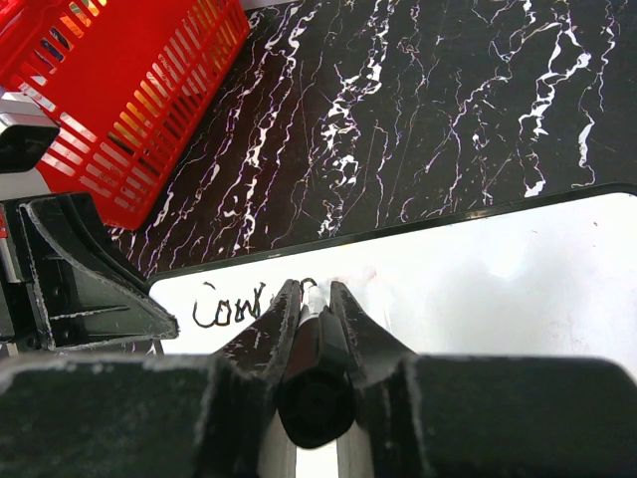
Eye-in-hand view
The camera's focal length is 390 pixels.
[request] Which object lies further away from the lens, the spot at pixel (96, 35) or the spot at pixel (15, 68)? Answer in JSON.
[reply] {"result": "spot at pixel (96, 35)"}
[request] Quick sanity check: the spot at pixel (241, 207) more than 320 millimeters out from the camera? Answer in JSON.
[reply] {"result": true}
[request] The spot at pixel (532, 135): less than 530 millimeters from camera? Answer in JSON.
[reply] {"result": true}
